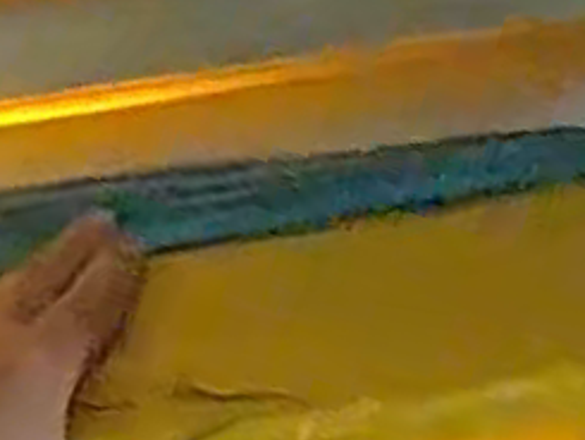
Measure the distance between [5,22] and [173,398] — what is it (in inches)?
9.94

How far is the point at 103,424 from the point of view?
457mm

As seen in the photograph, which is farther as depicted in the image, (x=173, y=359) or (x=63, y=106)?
(x=63, y=106)

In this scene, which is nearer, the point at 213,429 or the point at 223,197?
the point at 213,429

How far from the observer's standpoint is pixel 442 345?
47.3 centimetres

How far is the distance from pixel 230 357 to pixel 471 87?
0.539 ft

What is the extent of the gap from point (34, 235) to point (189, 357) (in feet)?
0.29

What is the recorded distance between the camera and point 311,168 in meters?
0.54

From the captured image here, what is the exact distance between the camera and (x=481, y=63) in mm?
572

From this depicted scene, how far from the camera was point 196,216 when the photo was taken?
1.715 feet

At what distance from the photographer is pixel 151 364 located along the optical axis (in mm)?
465

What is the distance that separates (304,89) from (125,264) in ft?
0.38

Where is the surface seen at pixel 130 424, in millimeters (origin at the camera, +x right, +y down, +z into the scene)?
(-51, 64, 456)

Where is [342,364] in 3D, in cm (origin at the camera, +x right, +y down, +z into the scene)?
(1.6, 4.7, 46.8)

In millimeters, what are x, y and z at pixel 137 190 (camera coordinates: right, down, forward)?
(-57, -11, 538)

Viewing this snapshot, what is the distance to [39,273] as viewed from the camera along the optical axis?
49.7 centimetres

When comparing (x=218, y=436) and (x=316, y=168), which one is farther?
(x=316, y=168)

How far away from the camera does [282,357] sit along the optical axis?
1.536 feet

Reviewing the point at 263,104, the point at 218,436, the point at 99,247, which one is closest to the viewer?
the point at 218,436

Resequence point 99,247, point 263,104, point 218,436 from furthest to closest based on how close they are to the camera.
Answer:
point 263,104
point 99,247
point 218,436

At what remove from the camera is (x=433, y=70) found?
0.57 metres

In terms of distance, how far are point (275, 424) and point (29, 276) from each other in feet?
0.33

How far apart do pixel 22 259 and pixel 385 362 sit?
134 millimetres
